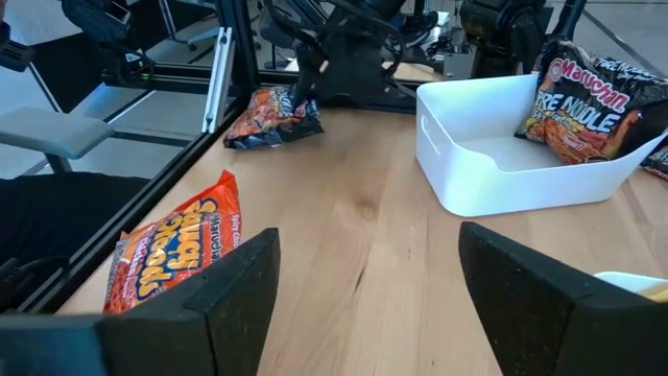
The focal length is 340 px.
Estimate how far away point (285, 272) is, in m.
0.288
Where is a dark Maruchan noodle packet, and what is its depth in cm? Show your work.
Location: (599, 115)
Edge pixels: (537, 90), (655, 136)
Apparent size = √((655 − 537)² + (136 − 90)²) = 127 px
Actual size ≈ 11.8 cm
Distance = focal length × actual size / apparent size = 340 × 11.8 / 127 = 31.6 cm
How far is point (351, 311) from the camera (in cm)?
25.7
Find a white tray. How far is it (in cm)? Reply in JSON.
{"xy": [495, 173], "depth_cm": 28.3}
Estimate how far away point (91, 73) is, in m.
2.077
